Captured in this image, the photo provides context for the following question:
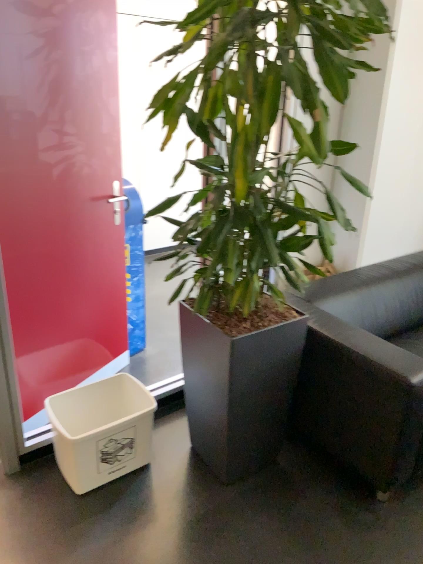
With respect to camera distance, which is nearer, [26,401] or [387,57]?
[26,401]

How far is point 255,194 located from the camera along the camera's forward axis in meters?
1.60

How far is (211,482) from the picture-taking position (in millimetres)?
2027

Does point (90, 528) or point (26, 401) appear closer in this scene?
point (90, 528)

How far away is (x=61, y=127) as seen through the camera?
2.07 metres

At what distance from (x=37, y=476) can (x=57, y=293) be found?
82 centimetres

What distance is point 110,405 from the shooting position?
2203 mm

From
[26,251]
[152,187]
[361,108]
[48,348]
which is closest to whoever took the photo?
[26,251]

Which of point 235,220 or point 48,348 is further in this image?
point 48,348

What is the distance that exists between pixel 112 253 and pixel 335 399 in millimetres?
1414

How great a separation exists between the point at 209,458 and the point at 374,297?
120 centimetres

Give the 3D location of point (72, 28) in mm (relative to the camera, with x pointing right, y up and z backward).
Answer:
(-592, 1061, -2020)

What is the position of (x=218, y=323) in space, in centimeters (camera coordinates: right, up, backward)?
(3, -18, -181)

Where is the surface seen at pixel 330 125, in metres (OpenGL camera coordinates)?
(0.65, 0.82, -2.57)

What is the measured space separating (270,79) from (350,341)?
1094 millimetres

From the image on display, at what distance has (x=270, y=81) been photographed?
4.42 ft

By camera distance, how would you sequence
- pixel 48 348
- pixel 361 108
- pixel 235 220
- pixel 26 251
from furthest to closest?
pixel 361 108, pixel 48 348, pixel 26 251, pixel 235 220

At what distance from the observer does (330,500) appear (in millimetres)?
1954

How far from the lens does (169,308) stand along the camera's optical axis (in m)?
3.51

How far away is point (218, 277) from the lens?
63.5 inches

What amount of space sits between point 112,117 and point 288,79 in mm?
1233

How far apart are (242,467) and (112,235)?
54.0 inches

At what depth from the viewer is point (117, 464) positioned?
2.00 m
